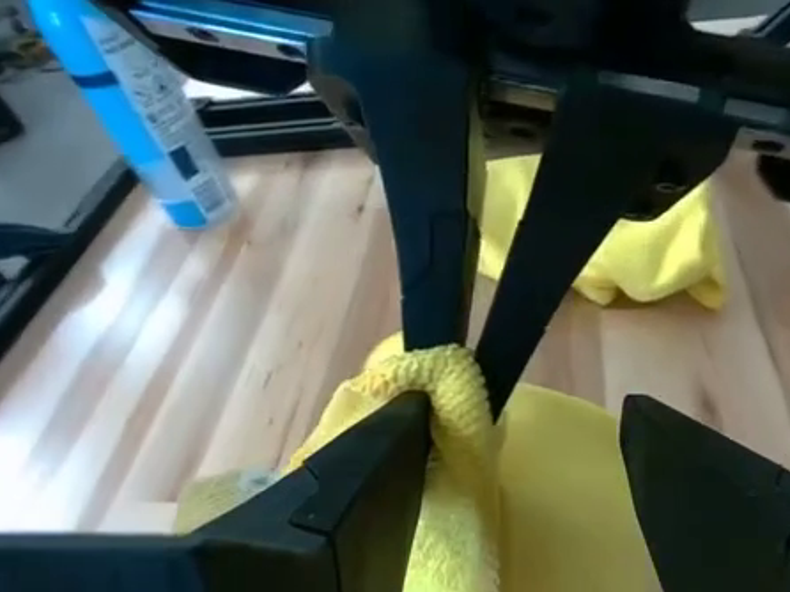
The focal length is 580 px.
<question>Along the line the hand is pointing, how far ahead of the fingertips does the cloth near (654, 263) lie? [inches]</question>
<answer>Approximately 8.9 inches.</answer>
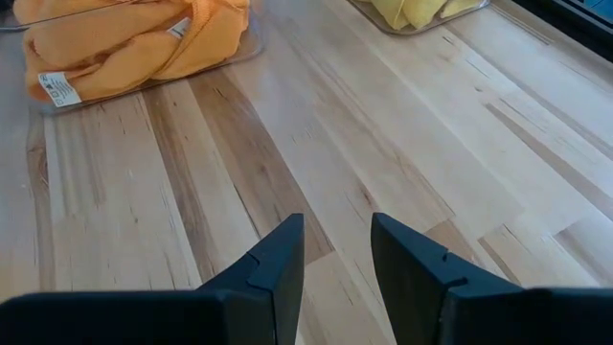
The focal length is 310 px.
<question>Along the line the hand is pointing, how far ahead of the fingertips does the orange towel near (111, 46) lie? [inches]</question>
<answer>Approximately 7.4 inches.</answer>
